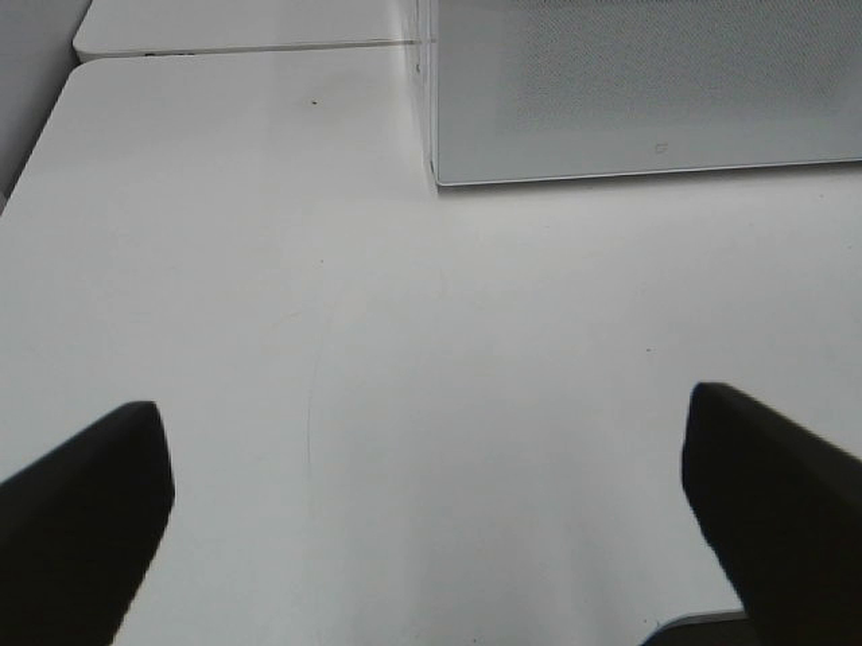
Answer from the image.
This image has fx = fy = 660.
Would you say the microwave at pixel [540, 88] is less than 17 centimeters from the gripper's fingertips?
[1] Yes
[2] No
[2] No
